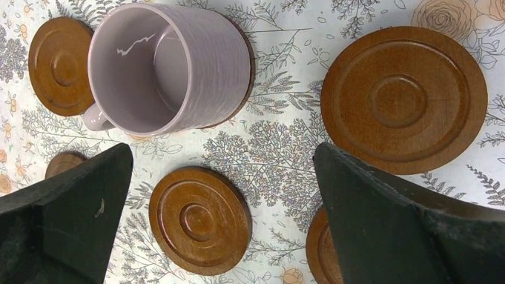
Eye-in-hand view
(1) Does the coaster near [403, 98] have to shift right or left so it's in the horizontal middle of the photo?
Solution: Left
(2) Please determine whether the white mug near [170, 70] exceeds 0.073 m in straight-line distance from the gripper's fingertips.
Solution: Yep
